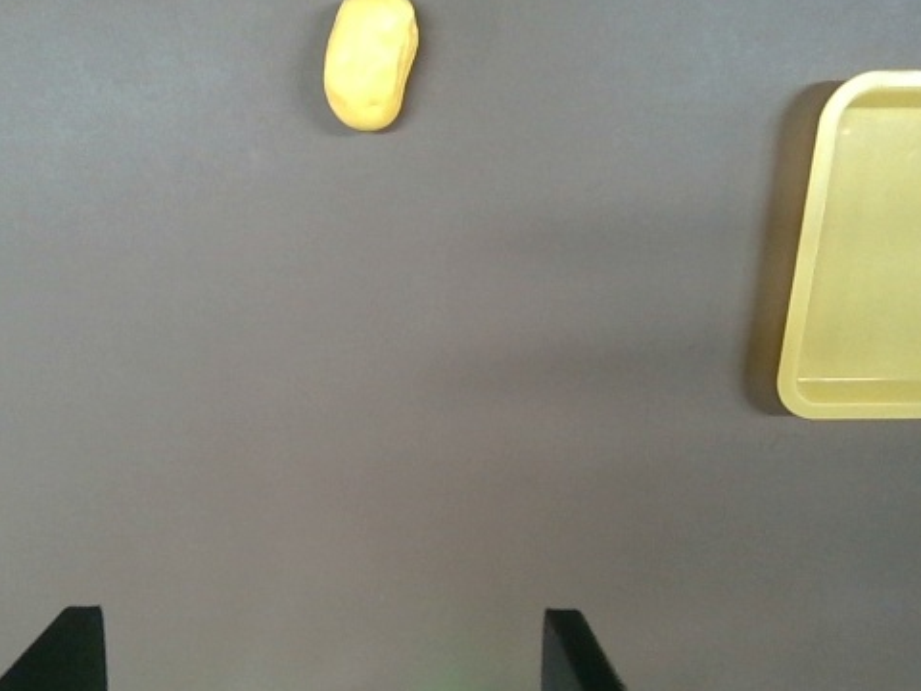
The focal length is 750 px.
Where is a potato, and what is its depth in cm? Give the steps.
Position in the image: (373, 41)
Edges: (327, 46), (410, 69)
Size in pixels = √((410 − 327)² + (69 − 46)²) = 86 px
Physical size ≈ 5.9 cm
Depth = focal length × physical size / size in pixels = 750 × 5.9 / 86 = 51.5 cm
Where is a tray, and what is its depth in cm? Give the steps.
Position in the image: (885, 302)
Edges: (878, 71), (878, 417)
Size in pixels = 417 − 71 = 346 px
Physical size ≈ 26.7 cm
Depth = focal length × physical size / size in pixels = 750 × 26.7 / 346 = 57.9 cm
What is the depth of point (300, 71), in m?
0.55
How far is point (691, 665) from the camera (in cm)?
68.2
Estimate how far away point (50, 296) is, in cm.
59.4
